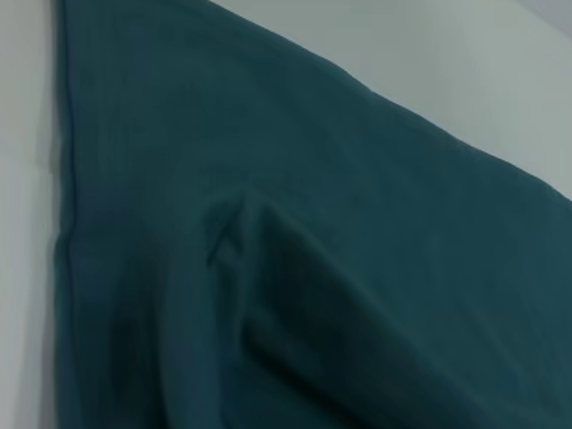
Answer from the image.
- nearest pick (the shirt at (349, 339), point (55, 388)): Point (55, 388).
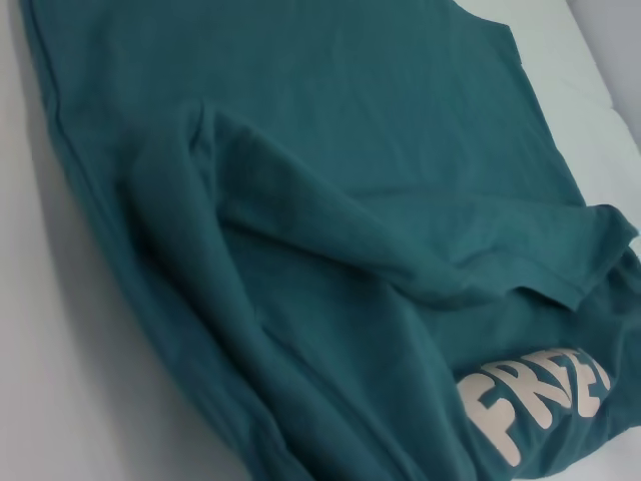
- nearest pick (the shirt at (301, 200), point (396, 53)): The shirt at (301, 200).
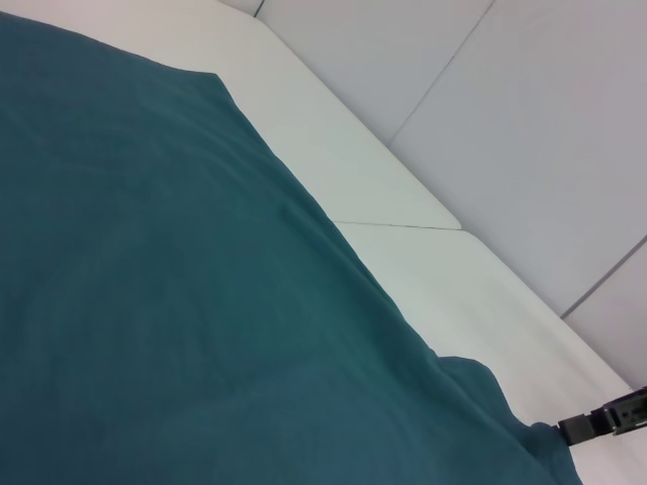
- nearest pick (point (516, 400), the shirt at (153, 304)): The shirt at (153, 304).
